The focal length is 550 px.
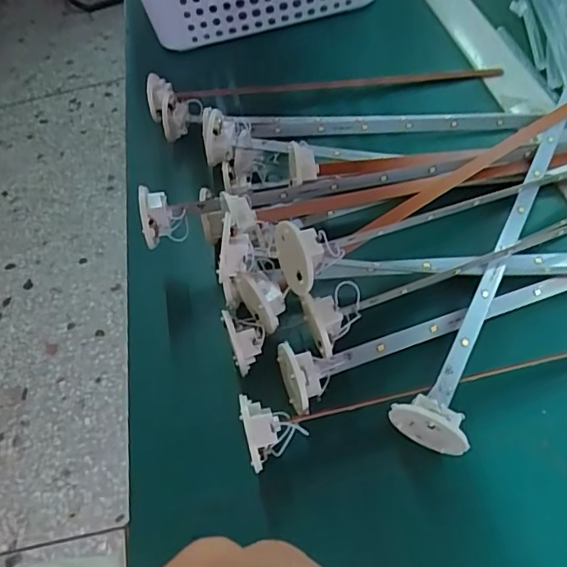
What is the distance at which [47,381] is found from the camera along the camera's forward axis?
3.902ft

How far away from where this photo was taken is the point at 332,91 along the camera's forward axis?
42.6 cm

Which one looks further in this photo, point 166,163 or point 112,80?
point 112,80

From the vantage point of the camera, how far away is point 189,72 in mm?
559

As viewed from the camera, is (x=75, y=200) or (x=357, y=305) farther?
(x=75, y=200)

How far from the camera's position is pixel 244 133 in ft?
1.285

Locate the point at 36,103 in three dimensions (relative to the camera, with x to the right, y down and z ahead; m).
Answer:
(-0.775, -0.566, 1.717)

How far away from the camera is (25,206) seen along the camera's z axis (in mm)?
1481

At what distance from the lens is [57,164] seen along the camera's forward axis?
162.6 cm

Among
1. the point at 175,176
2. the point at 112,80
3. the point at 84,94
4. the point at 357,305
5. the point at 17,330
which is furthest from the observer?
the point at 112,80

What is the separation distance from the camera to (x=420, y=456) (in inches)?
11.00

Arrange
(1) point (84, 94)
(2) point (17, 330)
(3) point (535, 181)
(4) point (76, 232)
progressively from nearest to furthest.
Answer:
(3) point (535, 181) < (2) point (17, 330) < (4) point (76, 232) < (1) point (84, 94)

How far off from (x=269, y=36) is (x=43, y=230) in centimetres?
109.1

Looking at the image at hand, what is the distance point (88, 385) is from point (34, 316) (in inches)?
9.53

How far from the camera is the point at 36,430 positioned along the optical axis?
1.125m

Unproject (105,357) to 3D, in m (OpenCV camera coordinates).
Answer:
(-0.394, 0.163, 1.213)

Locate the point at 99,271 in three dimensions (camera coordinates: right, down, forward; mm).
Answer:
(-458, -30, 1358)

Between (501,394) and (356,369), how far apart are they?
7.6 centimetres

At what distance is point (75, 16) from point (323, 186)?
1797mm

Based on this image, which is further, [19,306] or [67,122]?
[67,122]

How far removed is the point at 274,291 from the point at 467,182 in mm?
145

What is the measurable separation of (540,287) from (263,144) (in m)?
0.204

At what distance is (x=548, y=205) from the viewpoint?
1.212ft
